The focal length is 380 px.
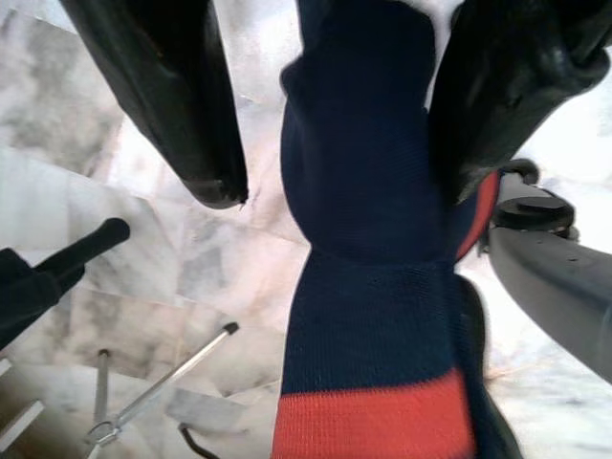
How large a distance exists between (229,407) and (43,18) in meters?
1.029

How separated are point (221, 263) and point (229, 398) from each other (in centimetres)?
44.1

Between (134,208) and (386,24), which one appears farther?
(134,208)

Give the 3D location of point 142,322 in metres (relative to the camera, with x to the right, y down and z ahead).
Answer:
(-0.426, 0.224, 0.997)

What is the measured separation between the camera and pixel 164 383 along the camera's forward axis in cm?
87.1

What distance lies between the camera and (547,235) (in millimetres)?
339

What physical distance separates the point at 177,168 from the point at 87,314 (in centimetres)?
110.1

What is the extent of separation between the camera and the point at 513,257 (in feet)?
1.097

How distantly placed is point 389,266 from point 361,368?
23 millimetres

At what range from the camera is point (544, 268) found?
291 mm

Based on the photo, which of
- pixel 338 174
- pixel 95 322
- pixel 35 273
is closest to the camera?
pixel 338 174

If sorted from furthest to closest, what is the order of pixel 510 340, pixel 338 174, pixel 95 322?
pixel 95 322, pixel 510 340, pixel 338 174

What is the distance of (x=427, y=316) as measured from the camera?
8.2 centimetres

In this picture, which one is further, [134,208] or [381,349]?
[134,208]

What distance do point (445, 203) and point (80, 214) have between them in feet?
3.218

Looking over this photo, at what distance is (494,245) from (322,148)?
1.169ft

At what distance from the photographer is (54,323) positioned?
1.034 m

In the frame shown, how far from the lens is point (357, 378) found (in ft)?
0.266

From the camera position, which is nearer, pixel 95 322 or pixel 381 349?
pixel 381 349

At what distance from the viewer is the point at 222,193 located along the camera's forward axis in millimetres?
89

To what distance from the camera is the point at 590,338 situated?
0.800ft

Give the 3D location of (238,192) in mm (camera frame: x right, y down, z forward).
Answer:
(-16, -11, 94)

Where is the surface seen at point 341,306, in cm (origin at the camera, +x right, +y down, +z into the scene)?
(0.8, 1.6, 8.7)
